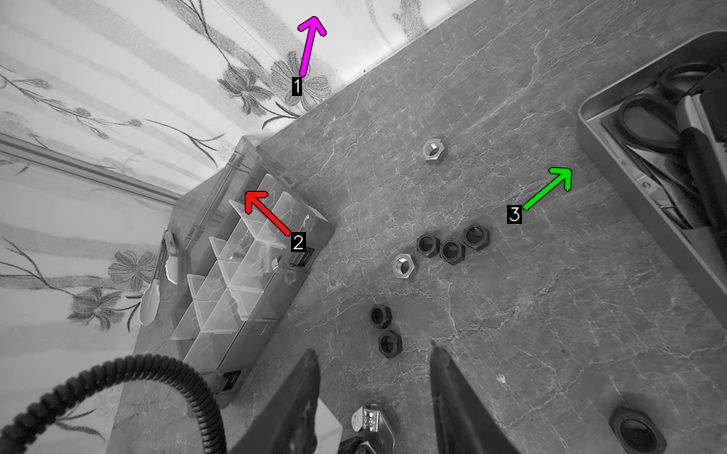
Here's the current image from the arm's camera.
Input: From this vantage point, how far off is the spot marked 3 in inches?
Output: 8.4 inches
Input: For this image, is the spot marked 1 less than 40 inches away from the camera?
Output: yes
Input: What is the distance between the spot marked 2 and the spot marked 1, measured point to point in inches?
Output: 10.9 inches
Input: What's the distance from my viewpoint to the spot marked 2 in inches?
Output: 17.4 inches
